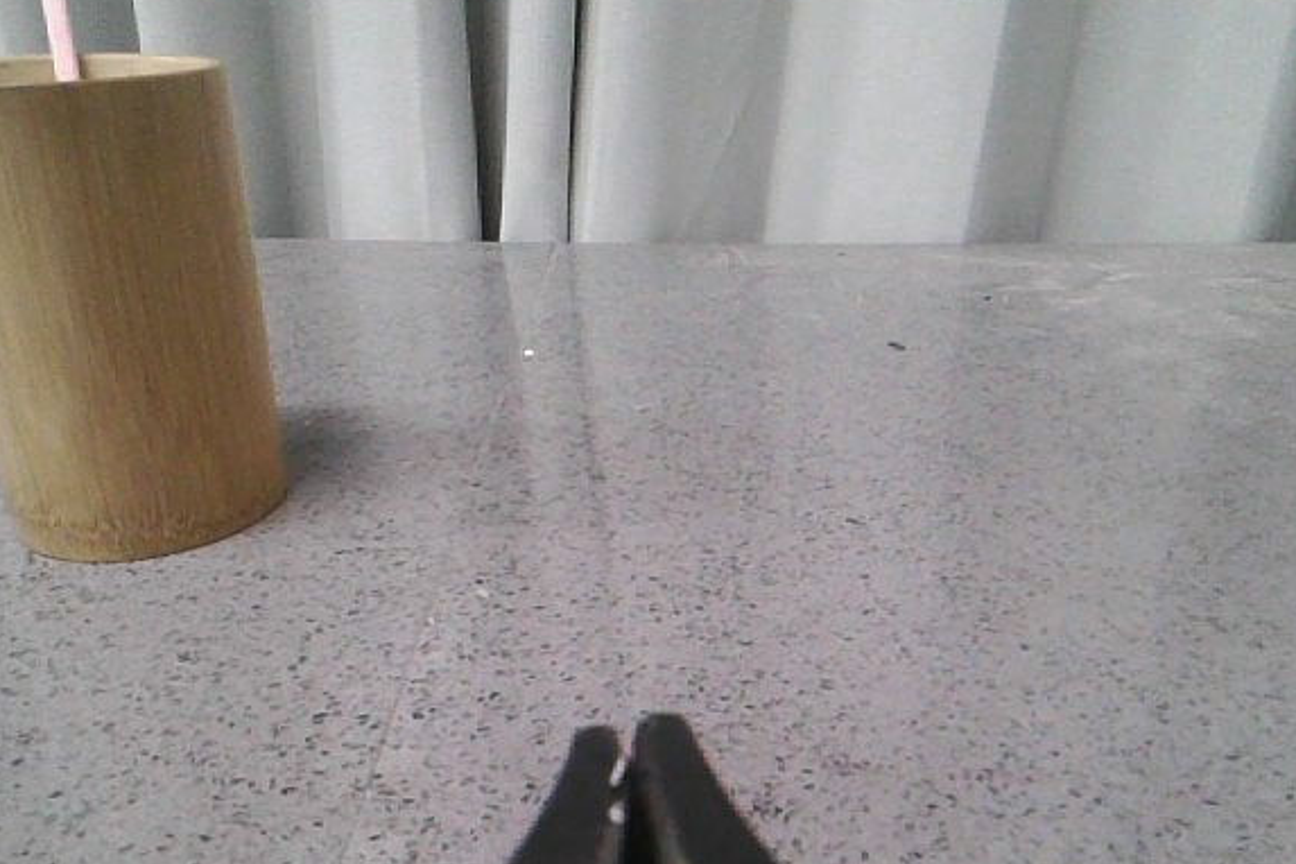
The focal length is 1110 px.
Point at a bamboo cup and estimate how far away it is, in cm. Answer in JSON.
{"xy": [80, 204], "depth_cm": 27.4}
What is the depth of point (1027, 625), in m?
0.290
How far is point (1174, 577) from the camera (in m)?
0.312
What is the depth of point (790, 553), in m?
0.324
